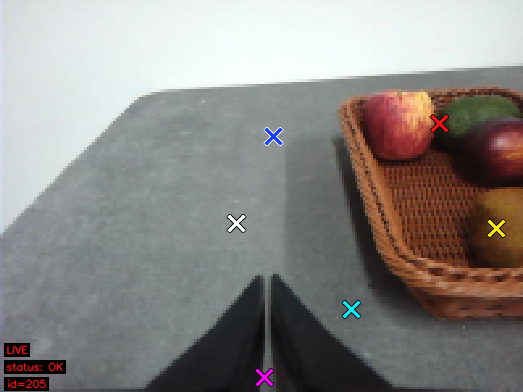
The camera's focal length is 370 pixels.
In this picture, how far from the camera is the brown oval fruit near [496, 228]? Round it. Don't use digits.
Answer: twenty-four centimetres
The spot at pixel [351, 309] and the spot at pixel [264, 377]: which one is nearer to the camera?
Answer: the spot at pixel [264, 377]
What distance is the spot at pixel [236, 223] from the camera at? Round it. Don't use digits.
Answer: thirty-five centimetres
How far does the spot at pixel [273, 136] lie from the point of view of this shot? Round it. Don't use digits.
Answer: fifty centimetres
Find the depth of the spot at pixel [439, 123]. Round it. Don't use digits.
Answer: thirty-nine centimetres
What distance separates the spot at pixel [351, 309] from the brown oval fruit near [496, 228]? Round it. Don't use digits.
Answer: eleven centimetres
